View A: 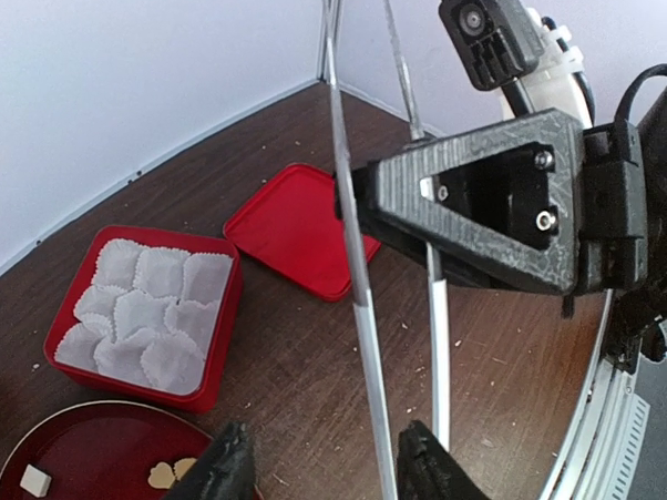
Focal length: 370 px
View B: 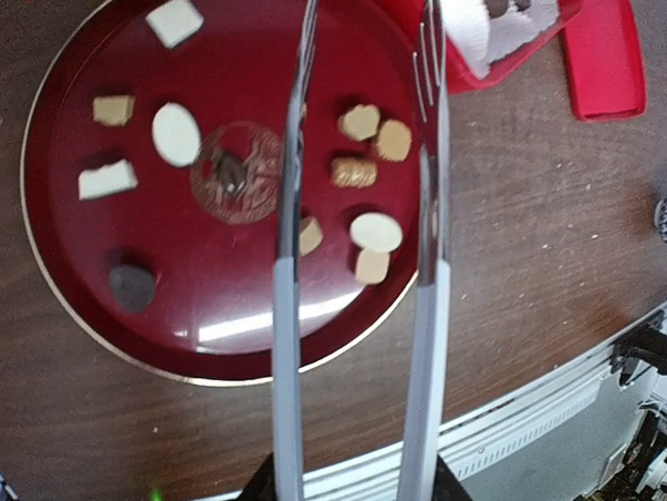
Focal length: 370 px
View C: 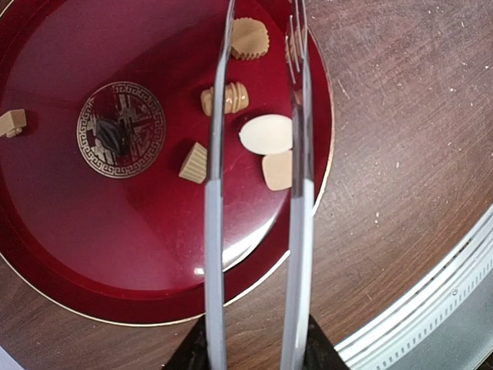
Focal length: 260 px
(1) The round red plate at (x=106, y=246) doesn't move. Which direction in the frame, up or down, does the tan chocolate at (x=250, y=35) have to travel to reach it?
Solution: down
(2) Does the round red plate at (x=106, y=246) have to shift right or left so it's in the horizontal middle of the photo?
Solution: right
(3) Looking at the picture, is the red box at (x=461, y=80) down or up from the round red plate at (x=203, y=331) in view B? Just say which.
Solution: up
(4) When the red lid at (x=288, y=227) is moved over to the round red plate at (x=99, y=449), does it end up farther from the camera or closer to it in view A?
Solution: closer
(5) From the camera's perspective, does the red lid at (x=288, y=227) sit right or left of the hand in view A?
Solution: left
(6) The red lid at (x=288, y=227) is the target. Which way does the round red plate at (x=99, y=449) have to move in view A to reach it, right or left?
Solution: right
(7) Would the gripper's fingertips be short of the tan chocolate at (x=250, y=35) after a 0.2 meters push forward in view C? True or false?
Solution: false
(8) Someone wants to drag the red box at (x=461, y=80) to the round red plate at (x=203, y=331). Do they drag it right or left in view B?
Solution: left
